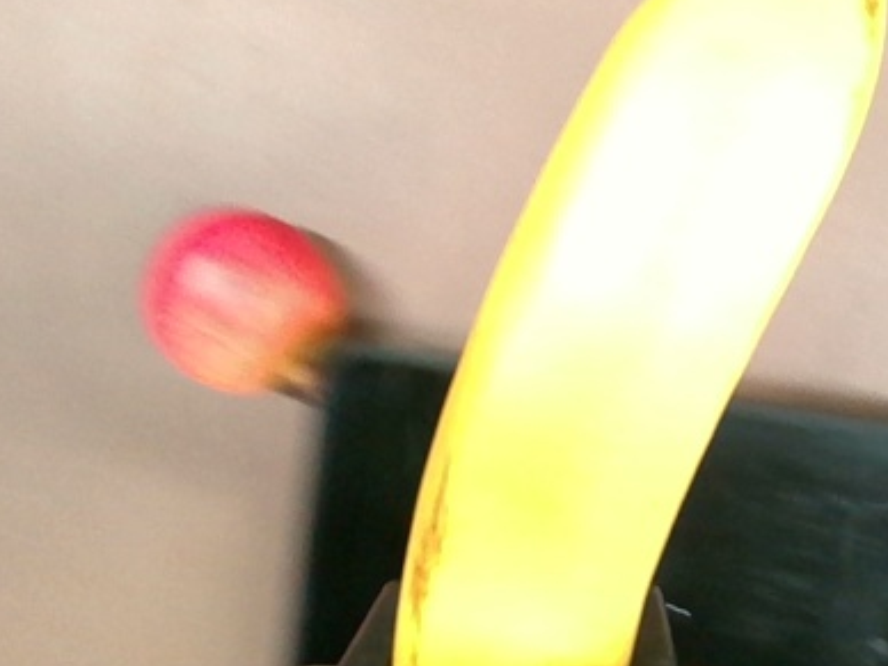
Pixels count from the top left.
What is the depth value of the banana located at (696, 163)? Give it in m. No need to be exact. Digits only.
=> 0.11
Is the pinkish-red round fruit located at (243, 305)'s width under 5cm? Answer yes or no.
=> no
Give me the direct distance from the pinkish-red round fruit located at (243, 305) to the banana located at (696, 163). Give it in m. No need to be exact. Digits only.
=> 0.29
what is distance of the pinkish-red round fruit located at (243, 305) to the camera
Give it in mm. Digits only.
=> 357
